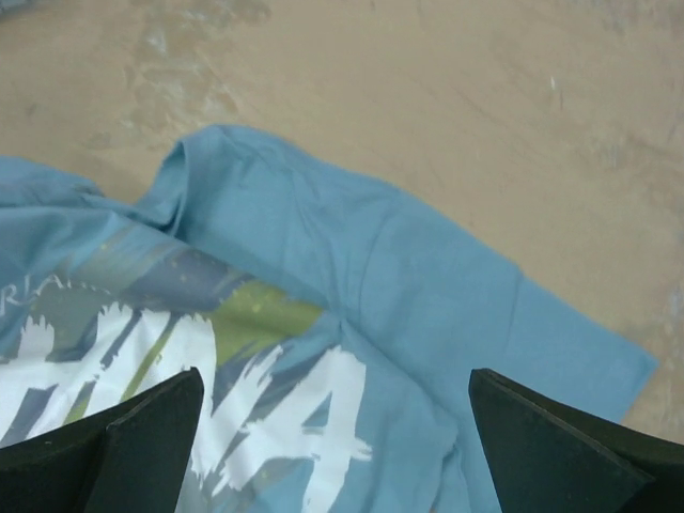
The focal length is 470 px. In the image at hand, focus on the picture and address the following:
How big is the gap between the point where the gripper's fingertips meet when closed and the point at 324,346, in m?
0.143

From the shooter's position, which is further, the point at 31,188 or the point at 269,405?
the point at 269,405

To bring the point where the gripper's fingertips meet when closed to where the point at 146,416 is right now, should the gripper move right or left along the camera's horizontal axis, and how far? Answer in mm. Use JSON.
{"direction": "left", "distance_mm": 41}

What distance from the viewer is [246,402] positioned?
0.968 feet

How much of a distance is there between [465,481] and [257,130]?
0.265 metres

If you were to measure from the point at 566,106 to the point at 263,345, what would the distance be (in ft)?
0.882

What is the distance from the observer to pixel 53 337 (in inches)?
11.74

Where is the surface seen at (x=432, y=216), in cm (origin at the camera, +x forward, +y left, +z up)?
(31.6, -6.1, 2.7)

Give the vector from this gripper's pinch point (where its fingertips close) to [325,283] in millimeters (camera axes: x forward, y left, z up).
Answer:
(162, 9, 20)

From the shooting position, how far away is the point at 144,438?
0.328ft

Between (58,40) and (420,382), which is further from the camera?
(58,40)

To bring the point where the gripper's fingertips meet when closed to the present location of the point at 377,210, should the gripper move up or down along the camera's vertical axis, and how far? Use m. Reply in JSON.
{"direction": "up", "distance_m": 0.069}

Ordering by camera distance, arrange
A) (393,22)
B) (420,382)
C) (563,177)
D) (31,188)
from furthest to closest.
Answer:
(393,22), (563,177), (420,382), (31,188)

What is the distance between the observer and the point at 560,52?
0.338 meters

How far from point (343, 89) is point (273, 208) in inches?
4.11

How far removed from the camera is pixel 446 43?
34.4 cm

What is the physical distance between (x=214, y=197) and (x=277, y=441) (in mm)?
167

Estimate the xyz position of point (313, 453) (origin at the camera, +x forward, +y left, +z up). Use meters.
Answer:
(0.285, 0.018, -0.122)

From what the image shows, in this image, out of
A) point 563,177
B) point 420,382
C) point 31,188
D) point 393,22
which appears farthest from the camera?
point 393,22

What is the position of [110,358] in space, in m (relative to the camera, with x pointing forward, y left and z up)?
(0.300, 0.151, -0.066)

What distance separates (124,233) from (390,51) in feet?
0.744

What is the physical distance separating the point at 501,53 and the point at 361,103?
0.359 ft

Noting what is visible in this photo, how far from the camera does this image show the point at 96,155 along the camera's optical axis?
1.117 ft

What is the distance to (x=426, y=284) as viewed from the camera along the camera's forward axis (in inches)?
12.04

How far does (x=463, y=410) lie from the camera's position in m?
0.288

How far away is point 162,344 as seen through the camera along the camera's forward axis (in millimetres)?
305

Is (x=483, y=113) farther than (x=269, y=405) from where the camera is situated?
Yes
